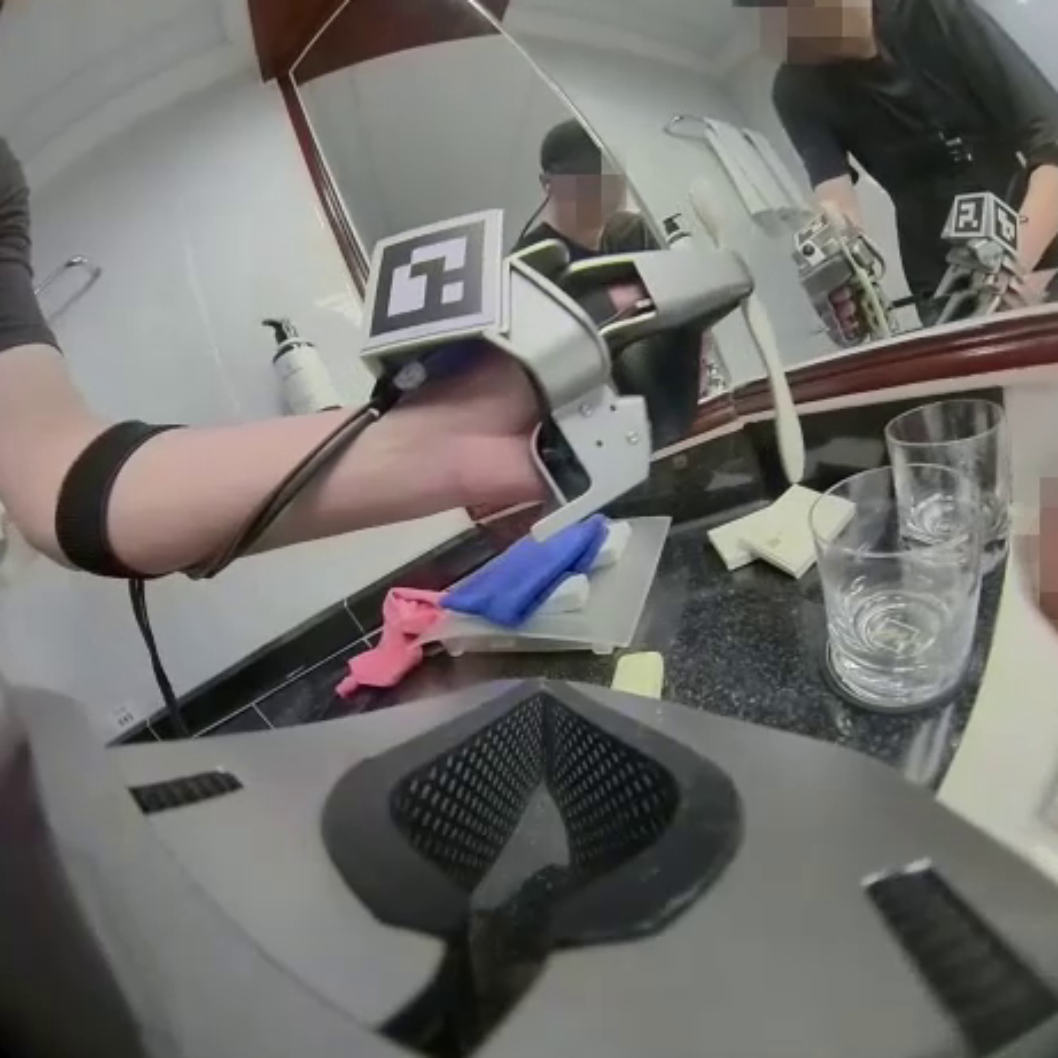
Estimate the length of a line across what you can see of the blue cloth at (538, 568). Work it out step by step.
True size ≈ 15.1 cm
Endpoints: (476, 614), (604, 521)
Apparent size = √((604 - 476)² + (614 - 521)²) = 158 px
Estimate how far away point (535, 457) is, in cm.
15.3
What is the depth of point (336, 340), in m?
0.431
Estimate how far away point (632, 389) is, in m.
0.170
